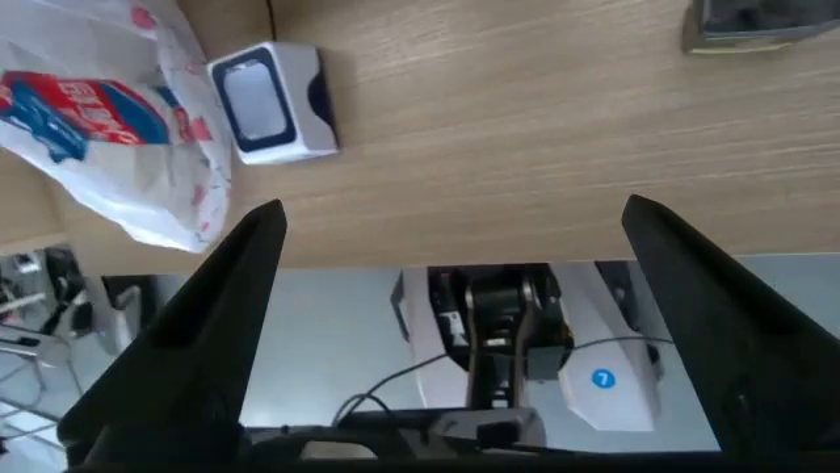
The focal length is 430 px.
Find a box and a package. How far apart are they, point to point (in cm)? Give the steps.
Box: pixel (269, 83), depth ≈ 41.0 cm
Package: pixel (112, 116), depth ≈ 50.6 cm
Gap across the image ≈ 22.1 cm
Depth gap = 50.6 - 41.0 = 9.6 cm
Straight-line distance = sqrt(gap across the image^2 + depth gap^2) = sqrt(22.1^2 + 9.6^2) = 24.1 cm
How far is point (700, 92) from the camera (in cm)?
31.2
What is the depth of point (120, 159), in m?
0.51
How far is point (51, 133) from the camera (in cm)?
48.4
